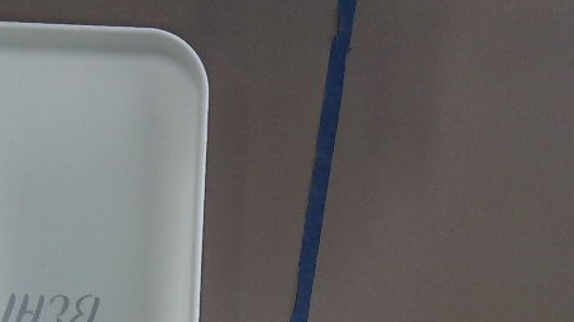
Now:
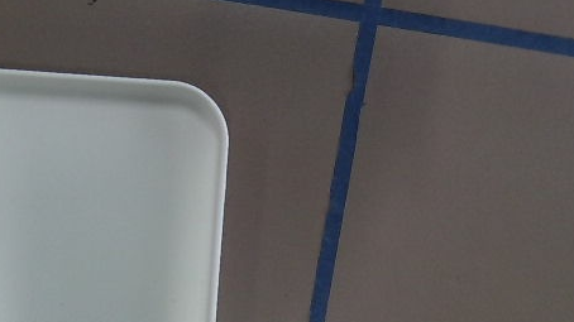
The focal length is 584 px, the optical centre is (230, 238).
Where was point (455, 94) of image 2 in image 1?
[446, 36]
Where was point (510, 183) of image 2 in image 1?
[504, 129]
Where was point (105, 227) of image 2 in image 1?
[84, 185]
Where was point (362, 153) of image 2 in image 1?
[349, 101]
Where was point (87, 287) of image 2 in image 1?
[68, 247]
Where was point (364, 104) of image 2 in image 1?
[350, 49]
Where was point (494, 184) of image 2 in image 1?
[488, 131]
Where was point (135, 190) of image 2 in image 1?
[114, 145]
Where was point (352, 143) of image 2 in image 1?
[338, 91]
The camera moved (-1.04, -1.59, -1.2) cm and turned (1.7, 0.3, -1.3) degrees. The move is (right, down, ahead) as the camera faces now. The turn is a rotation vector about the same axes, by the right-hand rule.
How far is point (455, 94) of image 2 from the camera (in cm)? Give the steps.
Match in image 1: (446, 36)
Lens distortion: small
Without the rotation = (446, 36) rotated by (-1.7, -0.3, 1.3) degrees = (445, 60)
Shift in y = 60 − 94 = -34 px
Pixels from centre = 60 − 238 = -178 px
Depth = (focal length × move down − pixels from centre × move ahead) ÷ shift = (584 × (-1.59) − (-178) × (-1.2)) ÷ (-34) = (-928.56 − 213.6) ÷ (-34) = -1142.16 ÷ (-34) = 33.6 cm
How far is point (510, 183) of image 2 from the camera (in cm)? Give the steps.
Match in image 1: (504, 129)
Lens distortion: small
Without the rotation = (504, 129) rotated by (-1.7, -0.3, 1.3) degrees = (501, 153)
Shift in y = 153 − 183 = -30 px
Pixels from centre = 153 − 238 = -85 px
Depth = (focal length × move down − pixels from centre × move ahead) ÷ shift = (584 × (-1.59) − (-85) × (-1.2)) ÷ (-30) = (-928.56 − 102) ÷ (-30) = -1030.56 ÷ (-30) = 34.4 cm
